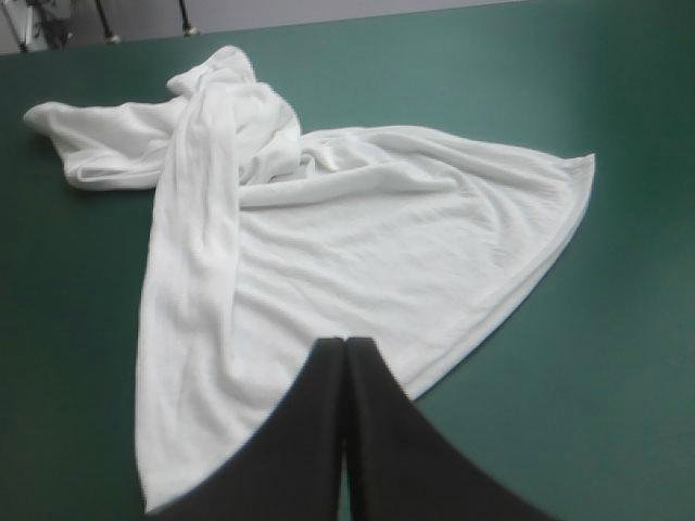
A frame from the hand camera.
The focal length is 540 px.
> Which is at a greater distance from the camera, the surface at column 617, row 393 or the surface at column 608, row 143?
surface at column 608, row 143
> camera distance: the surface at column 645, row 104 less than the surface at column 261, row 407?
No
> Would you say the surface at column 236, row 284 lies more than 20 centimetres from where the camera is?
Yes
> The surface at column 253, row 364 and the surface at column 48, row 208: which one is nearer to the camera?
surface at column 253, row 364
